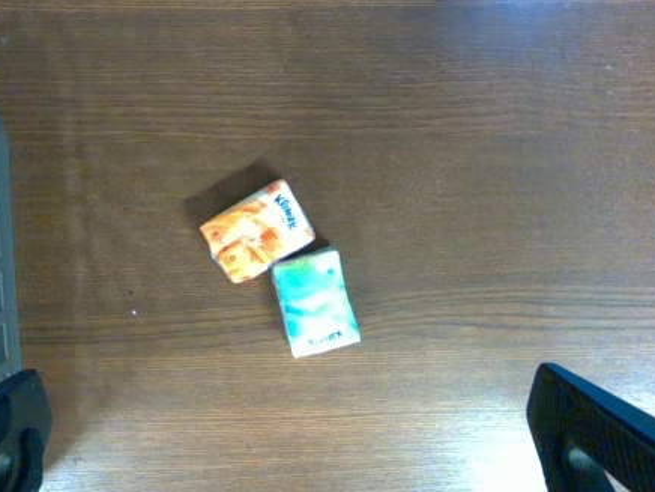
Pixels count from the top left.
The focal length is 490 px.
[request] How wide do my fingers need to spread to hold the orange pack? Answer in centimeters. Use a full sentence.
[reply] The width across the orange pack works out to 5.2 cm.
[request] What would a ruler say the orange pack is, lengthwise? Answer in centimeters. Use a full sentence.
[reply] The longest side of the orange pack is approximately 7.5 cm.
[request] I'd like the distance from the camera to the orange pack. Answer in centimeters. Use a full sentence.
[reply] Looking through the camera, the orange pack is about 37.4 cm away.
